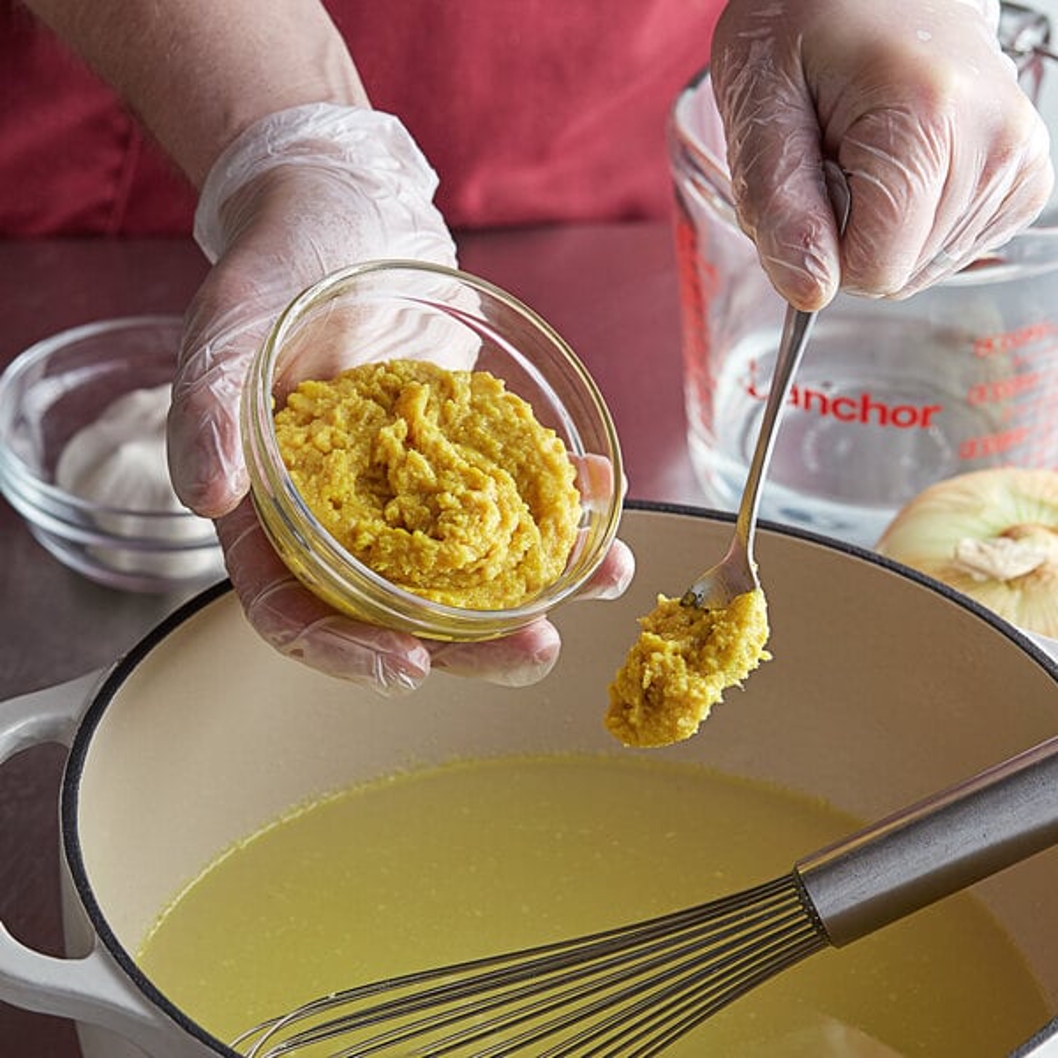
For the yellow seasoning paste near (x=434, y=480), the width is 0.080 metres.
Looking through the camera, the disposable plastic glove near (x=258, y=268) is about 0.706 metres away.
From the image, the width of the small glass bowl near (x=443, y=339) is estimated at 0.105 metres.
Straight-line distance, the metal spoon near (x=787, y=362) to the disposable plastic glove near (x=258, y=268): 0.154 metres.
